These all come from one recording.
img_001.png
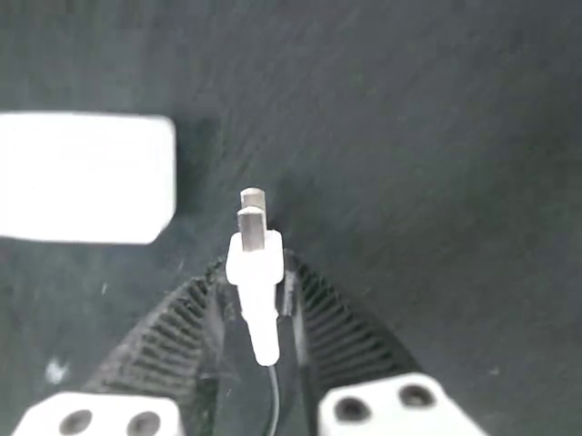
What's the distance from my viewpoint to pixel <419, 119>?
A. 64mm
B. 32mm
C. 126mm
C
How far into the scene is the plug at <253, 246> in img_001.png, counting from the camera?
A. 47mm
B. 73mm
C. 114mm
C
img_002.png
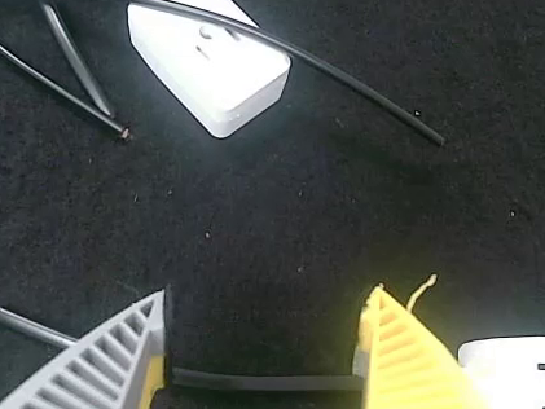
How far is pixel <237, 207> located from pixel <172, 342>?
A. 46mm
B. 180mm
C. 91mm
A
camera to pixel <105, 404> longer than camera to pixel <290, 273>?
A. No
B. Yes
A
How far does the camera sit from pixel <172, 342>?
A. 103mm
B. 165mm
B
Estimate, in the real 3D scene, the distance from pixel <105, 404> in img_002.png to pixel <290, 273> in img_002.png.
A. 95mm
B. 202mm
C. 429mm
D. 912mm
A
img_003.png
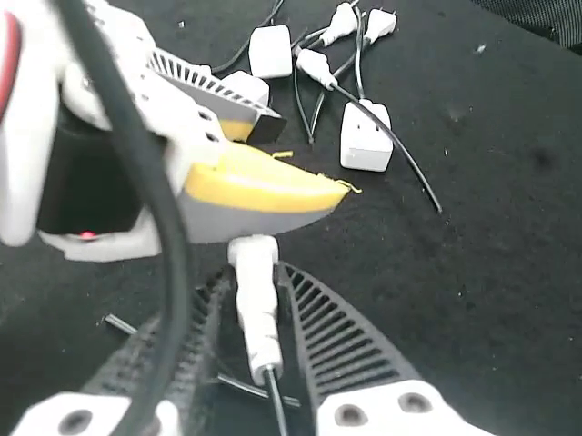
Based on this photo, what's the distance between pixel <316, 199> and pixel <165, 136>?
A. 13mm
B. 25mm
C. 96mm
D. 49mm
D
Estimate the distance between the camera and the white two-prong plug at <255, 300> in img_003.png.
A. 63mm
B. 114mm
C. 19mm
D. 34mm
B
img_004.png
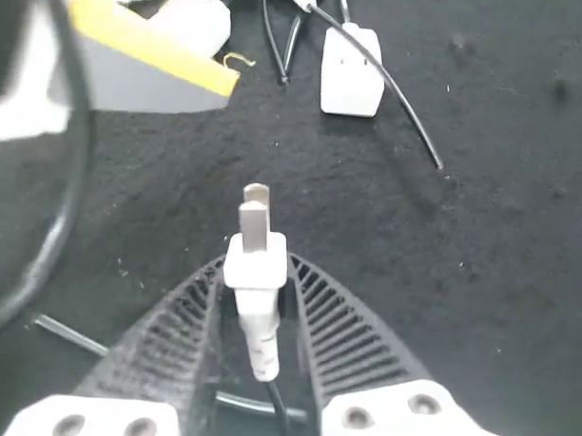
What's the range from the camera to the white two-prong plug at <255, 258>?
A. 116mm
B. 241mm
A
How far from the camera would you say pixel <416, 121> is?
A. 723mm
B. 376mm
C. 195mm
C
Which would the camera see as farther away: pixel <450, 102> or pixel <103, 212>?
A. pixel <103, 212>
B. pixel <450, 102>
B
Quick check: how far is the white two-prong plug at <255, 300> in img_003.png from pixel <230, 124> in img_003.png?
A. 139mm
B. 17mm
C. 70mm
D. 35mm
C
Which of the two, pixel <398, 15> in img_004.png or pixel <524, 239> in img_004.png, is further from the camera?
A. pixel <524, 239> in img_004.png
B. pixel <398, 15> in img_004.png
B
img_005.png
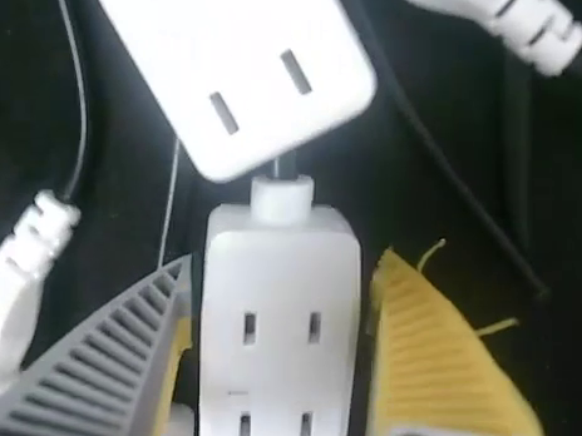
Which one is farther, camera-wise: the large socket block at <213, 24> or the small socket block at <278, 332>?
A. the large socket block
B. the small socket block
B
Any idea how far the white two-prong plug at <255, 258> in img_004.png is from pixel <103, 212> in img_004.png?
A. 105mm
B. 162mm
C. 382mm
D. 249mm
A
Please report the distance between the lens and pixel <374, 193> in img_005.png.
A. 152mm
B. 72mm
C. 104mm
C
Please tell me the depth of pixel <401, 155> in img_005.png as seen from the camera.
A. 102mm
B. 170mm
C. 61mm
A
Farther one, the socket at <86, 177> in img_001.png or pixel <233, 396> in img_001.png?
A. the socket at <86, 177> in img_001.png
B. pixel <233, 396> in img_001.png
B
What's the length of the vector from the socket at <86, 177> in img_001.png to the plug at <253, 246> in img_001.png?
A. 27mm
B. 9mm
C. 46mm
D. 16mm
C
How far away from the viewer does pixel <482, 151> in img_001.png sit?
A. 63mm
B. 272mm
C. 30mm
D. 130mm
D
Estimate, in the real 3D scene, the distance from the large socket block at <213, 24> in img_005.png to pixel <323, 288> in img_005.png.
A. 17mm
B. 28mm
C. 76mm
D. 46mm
D
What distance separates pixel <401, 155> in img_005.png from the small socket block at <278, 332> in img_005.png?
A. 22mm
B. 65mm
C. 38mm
C
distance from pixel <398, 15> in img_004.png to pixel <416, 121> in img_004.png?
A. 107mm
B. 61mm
A
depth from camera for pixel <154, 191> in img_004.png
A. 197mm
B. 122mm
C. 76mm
A
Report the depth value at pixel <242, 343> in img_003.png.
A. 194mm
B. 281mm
A
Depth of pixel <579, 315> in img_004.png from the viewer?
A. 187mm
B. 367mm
A
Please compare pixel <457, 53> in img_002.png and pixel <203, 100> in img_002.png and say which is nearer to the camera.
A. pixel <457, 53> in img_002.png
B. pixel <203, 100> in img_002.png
B
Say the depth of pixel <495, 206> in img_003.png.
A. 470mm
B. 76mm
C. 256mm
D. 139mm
C
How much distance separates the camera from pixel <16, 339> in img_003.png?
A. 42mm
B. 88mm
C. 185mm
C
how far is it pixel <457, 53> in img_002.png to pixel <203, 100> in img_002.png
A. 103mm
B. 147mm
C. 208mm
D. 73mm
A
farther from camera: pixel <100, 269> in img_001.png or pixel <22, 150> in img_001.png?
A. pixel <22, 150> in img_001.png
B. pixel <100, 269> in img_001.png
B
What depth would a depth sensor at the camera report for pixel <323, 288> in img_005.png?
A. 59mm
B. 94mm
B
